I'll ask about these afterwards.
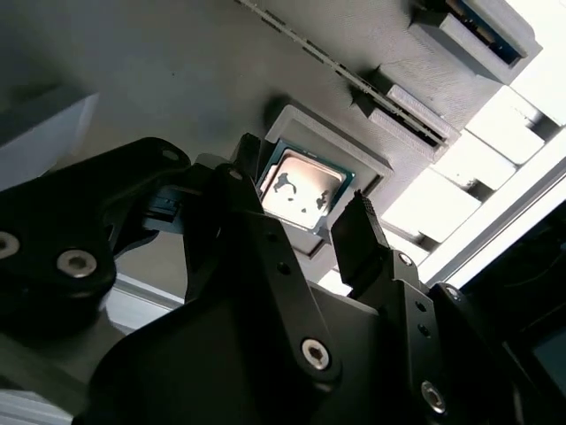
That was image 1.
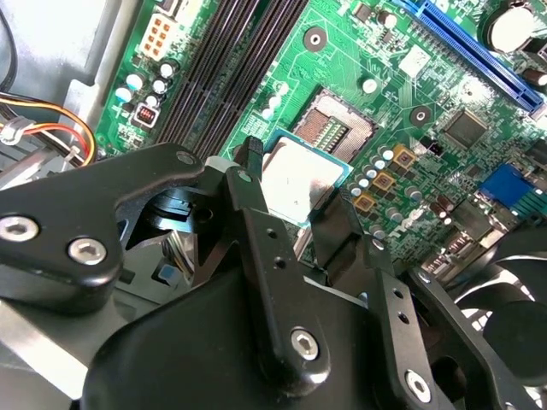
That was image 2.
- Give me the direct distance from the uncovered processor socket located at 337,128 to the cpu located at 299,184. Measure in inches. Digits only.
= 2.6
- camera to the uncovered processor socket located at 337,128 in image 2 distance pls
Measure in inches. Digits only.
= 7.6
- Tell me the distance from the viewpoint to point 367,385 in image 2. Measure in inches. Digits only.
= 2.8
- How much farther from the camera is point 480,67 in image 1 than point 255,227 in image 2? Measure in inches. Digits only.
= 1.5
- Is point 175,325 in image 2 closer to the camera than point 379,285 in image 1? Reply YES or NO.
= YES
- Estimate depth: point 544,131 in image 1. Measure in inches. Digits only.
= 6.6
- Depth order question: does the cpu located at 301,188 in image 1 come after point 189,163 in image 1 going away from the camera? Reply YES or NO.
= YES
